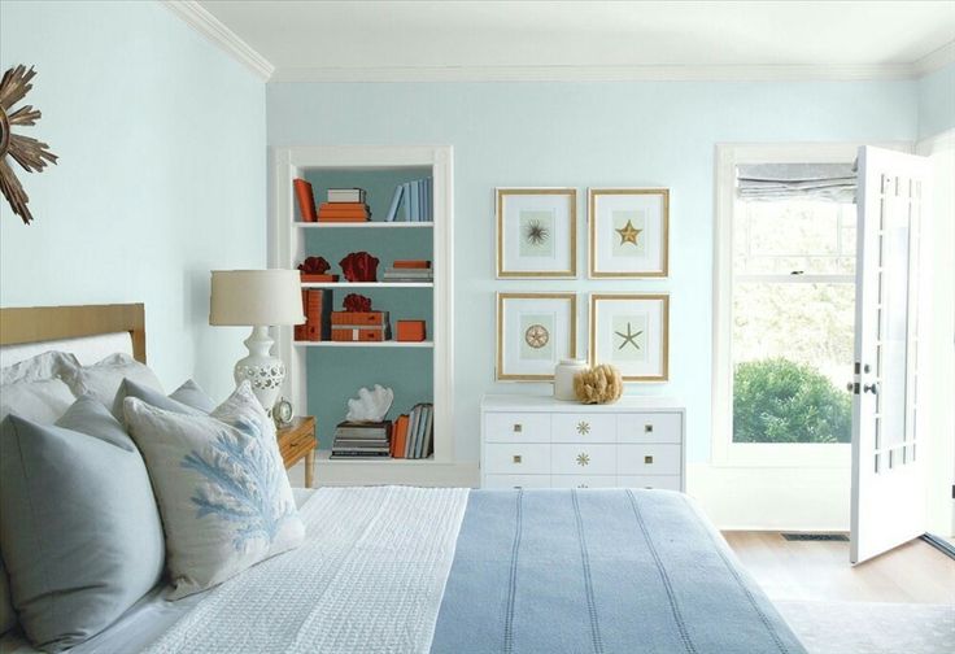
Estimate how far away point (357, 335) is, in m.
4.76
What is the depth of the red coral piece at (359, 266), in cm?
478.5
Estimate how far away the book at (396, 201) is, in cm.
472.7
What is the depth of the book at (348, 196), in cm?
474.2
